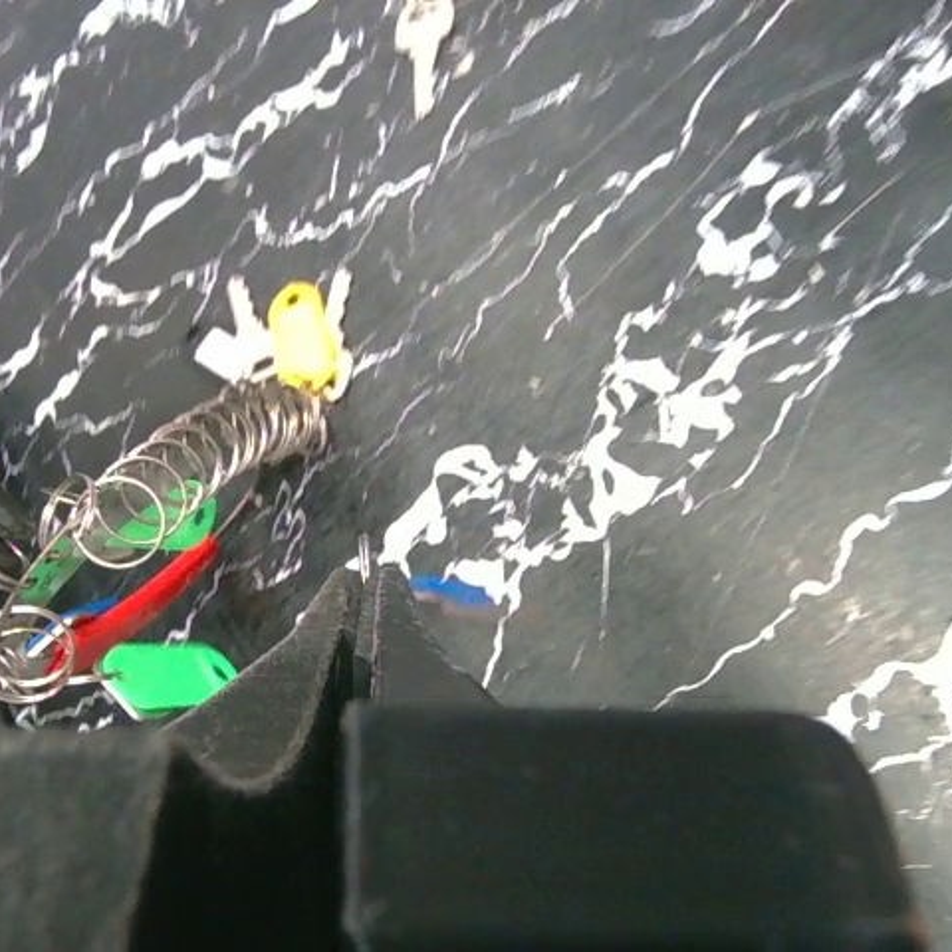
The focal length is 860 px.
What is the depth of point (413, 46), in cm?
34.5
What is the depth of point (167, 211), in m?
0.38
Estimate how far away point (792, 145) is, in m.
0.27
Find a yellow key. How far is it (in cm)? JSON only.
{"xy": [306, 342], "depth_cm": 32.0}
